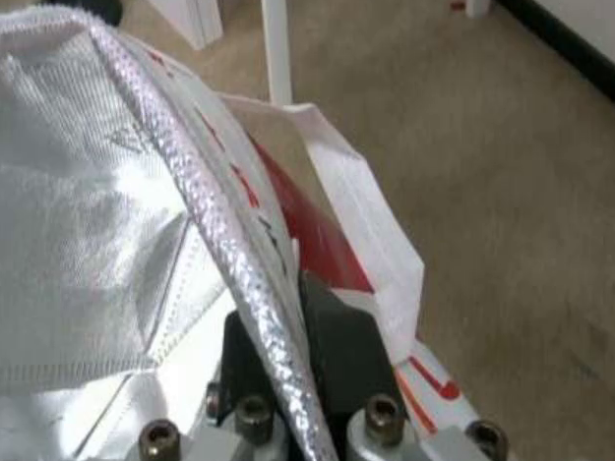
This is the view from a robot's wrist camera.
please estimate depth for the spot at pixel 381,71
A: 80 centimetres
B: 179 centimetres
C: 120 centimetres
C: 120 centimetres

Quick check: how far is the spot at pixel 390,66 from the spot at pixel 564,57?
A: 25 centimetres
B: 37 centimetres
B: 37 centimetres

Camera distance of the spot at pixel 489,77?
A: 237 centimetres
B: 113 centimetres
B: 113 centimetres

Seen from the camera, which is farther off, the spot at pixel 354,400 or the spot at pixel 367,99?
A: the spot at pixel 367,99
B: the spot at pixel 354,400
A: the spot at pixel 367,99

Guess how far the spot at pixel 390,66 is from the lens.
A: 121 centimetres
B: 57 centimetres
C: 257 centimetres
A: 121 centimetres

